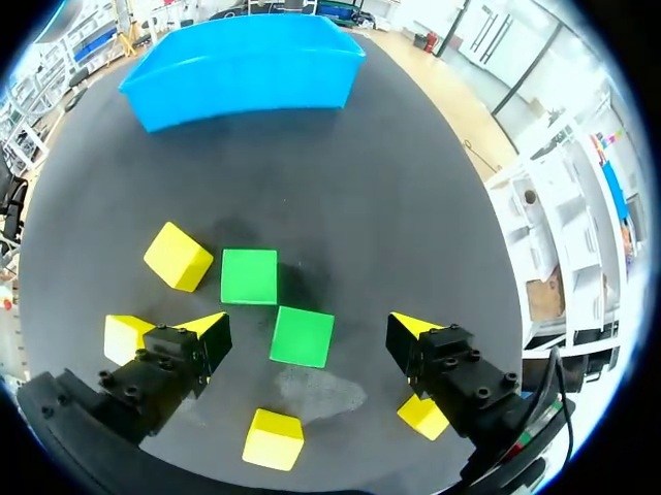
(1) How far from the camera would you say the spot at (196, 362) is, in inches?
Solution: I'd estimate 2.6 inches.
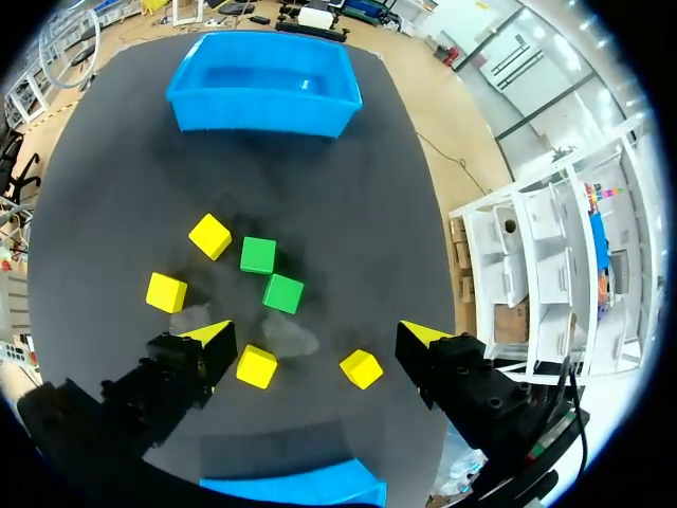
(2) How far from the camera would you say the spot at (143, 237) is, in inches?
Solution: I'd estimate 7.3 inches.
